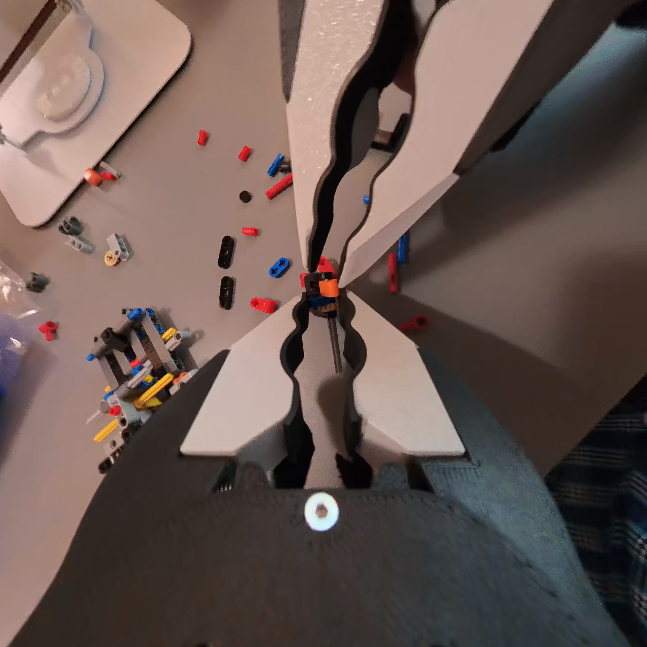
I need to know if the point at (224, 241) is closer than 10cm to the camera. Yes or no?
no
